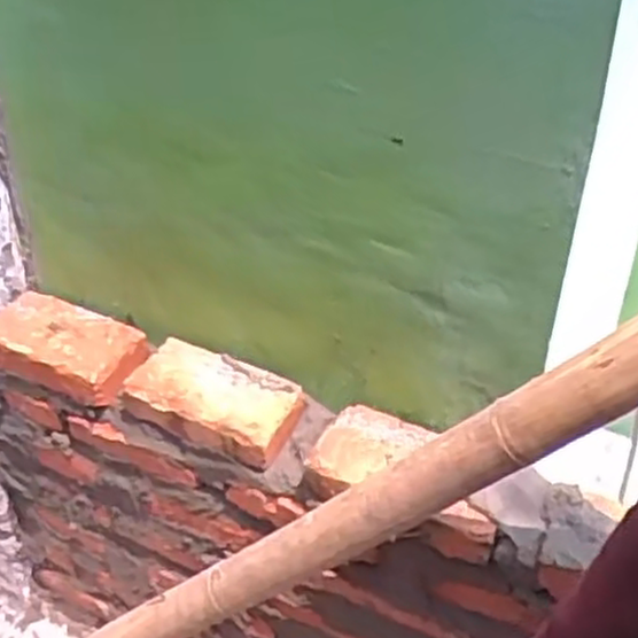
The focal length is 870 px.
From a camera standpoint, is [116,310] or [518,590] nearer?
[518,590]

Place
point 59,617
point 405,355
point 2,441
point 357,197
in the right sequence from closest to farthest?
point 357,197, point 405,355, point 2,441, point 59,617

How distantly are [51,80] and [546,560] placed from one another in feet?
2.430

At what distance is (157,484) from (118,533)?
0.145m

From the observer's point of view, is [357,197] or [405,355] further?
[405,355]

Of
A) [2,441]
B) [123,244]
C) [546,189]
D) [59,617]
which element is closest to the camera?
[546,189]

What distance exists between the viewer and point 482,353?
85.9cm

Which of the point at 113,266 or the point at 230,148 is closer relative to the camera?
the point at 230,148

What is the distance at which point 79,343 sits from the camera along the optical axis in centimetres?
103.5

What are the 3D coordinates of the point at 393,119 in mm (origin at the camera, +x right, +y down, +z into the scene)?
(66, -177, 774)

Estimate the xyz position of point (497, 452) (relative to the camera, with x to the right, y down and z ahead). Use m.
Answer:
(0.139, 0.104, 0.696)

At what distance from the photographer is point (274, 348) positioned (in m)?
0.987

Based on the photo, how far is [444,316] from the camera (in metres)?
0.849

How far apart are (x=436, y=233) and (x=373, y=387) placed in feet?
0.638

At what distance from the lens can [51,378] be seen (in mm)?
1035

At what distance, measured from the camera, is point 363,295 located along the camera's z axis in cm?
86.8

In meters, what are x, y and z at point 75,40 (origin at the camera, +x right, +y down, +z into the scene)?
(-0.259, -0.296, 0.903)

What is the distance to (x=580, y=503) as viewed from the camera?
0.855 meters

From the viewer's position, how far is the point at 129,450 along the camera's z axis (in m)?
1.039

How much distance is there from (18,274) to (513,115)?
68.3 cm

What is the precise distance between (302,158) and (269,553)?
39.6cm

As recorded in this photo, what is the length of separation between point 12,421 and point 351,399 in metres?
0.465

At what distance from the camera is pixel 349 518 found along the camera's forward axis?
2.629 ft
